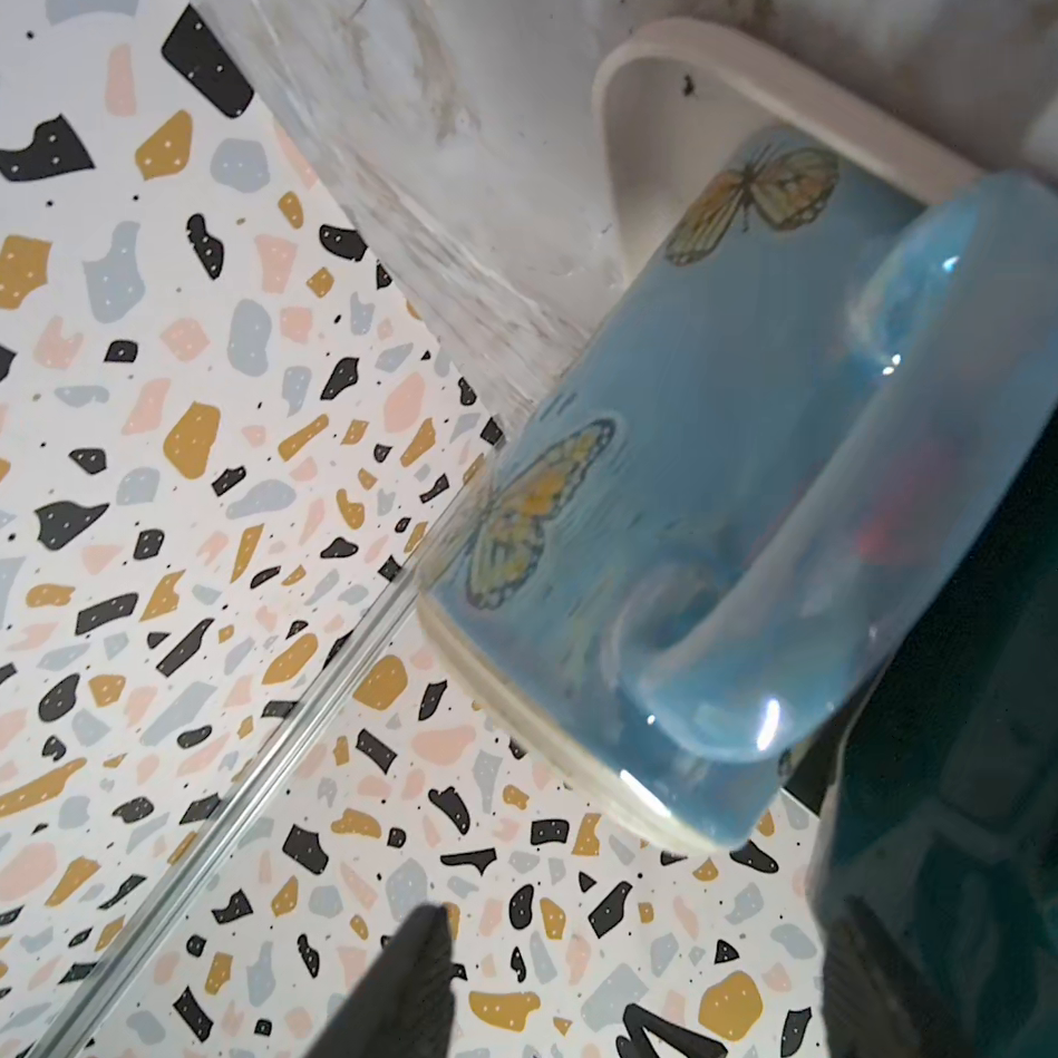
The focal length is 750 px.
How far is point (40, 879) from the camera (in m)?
0.677
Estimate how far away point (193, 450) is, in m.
0.558
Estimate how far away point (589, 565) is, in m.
0.120
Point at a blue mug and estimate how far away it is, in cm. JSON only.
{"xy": [754, 476], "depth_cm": 11.9}
